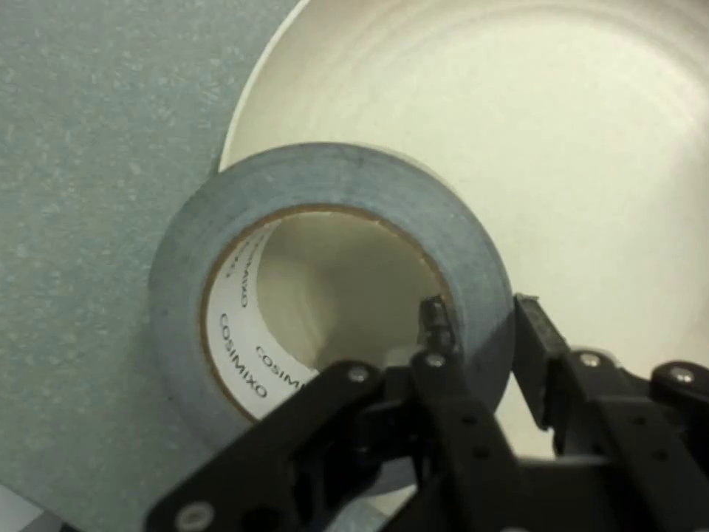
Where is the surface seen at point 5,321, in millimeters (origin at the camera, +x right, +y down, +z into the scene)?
(-193, 31, 309)

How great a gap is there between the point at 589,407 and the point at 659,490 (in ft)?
0.086

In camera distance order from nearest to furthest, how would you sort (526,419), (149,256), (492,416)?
(492,416)
(526,419)
(149,256)

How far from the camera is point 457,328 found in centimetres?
16.4

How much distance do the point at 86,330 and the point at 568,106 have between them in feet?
0.865

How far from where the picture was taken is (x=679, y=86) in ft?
0.676

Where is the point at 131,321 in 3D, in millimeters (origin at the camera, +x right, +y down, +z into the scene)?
(-116, 29, 290)

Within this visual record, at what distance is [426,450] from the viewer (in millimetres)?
105

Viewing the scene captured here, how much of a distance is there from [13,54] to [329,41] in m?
0.172

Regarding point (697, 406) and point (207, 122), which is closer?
point (697, 406)

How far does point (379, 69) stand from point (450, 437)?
0.177 meters

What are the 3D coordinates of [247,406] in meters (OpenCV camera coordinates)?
(-0.035, 0.047, 0.182)

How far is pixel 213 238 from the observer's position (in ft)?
0.550

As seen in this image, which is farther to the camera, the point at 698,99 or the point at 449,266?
the point at 698,99

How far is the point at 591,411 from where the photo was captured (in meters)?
0.101

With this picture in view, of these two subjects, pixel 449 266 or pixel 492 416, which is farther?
pixel 449 266

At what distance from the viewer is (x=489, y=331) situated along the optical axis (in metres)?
0.163

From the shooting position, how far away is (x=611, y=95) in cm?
21.3

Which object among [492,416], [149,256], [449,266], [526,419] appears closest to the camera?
[492,416]

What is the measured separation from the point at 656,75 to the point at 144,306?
0.258 m

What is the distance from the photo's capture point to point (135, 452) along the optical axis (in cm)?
30.3

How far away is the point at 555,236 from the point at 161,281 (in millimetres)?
157

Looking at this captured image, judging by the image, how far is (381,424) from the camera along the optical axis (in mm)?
118
